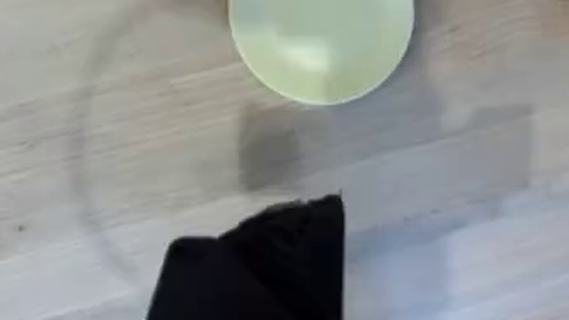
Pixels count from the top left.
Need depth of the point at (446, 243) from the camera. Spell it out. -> Forty-two centimetres
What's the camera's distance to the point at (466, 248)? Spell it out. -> Forty-two centimetres
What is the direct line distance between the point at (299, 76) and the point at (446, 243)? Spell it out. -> Fifteen centimetres
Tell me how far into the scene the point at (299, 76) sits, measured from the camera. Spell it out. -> Forty centimetres
